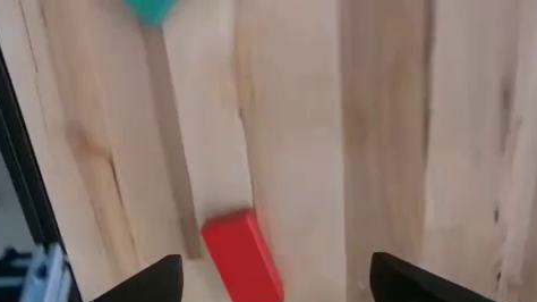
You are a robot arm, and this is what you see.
[INFO] lateral correction for the red block (millimetres; use signs: + is right): -14
[INFO] tool tip to the red block along axis (millimetres): 94
